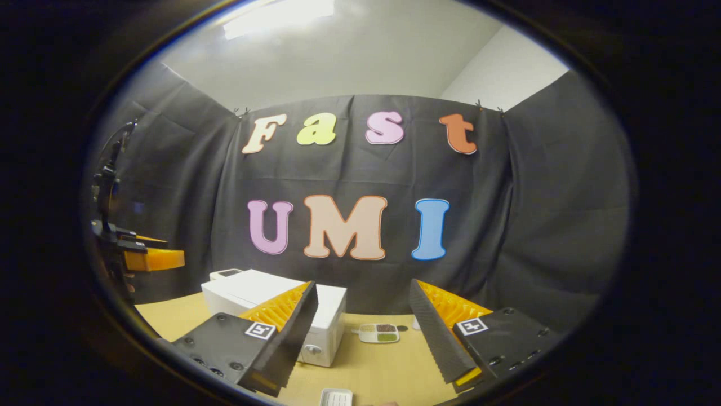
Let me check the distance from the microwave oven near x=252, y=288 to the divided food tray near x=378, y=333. About 55.2 cm.
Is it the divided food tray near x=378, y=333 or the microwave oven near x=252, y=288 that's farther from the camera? The divided food tray.
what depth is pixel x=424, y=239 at About 79.0 cm.
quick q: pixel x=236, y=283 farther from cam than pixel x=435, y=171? No.
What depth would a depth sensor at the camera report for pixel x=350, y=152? About 83.6 cm.
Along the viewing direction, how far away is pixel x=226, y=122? About 82.3 cm.
